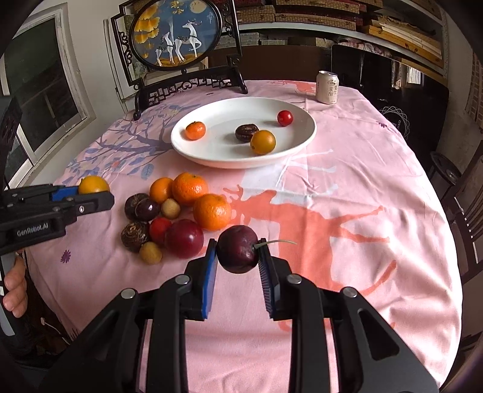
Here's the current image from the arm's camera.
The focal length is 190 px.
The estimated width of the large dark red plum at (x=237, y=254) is 23 millimetres.
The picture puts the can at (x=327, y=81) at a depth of 379 millimetres.
